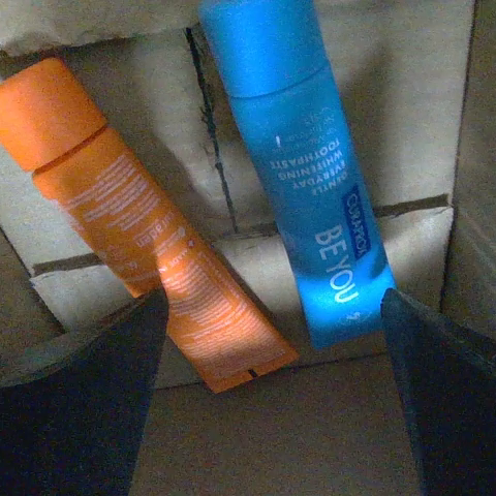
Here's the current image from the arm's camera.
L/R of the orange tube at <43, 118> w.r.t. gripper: left
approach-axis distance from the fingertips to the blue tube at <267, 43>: 0.9 inches
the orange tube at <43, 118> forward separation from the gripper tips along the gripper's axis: 0.6 inches
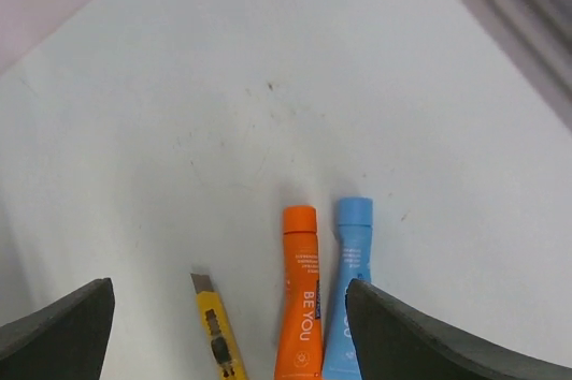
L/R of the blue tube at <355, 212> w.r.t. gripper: right
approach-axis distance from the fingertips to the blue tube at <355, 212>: 5.7 inches
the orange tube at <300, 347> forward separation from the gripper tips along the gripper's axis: 2.4 inches
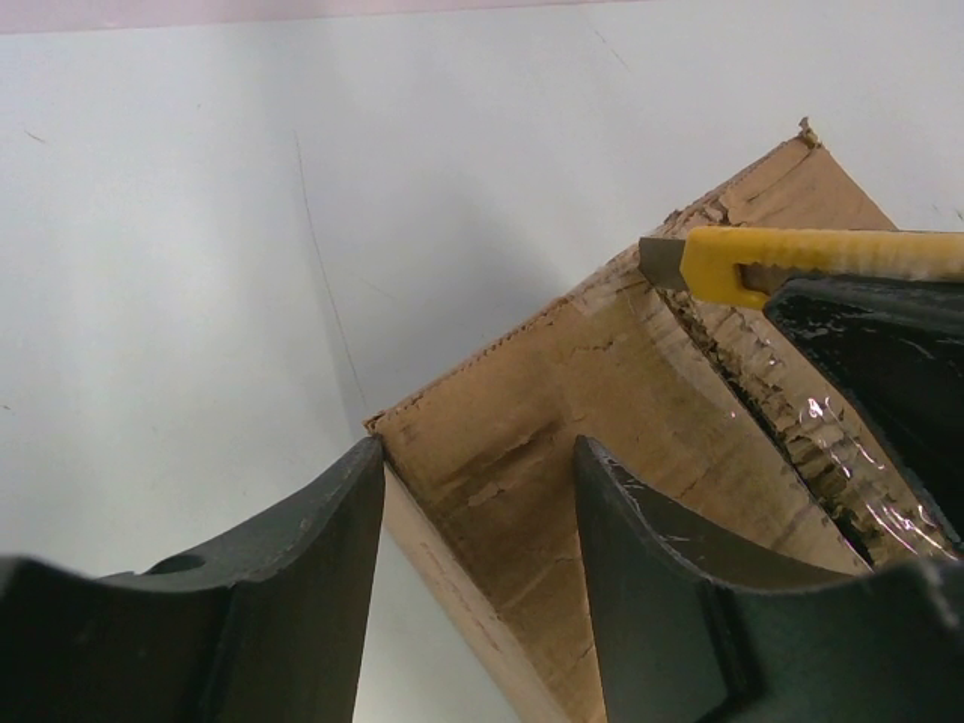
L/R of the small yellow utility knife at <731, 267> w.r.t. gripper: right
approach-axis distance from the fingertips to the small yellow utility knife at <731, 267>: 1.4 inches
